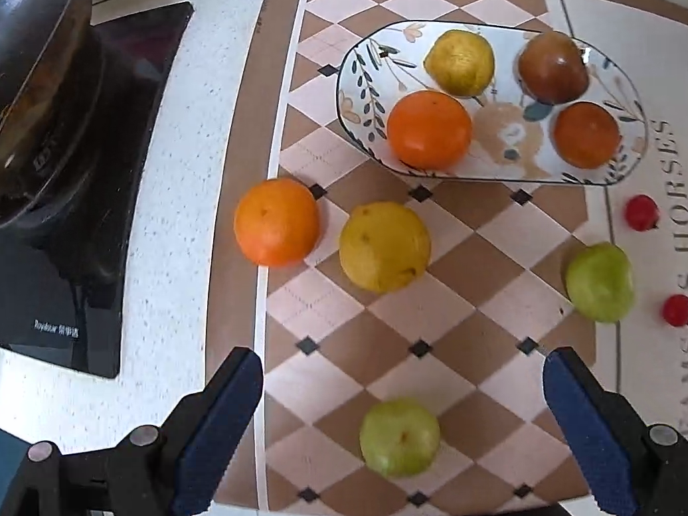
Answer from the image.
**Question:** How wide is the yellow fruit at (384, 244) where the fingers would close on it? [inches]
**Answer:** Close to 2.4 inches.

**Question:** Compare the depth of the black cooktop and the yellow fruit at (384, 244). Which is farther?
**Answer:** The black cooktop.

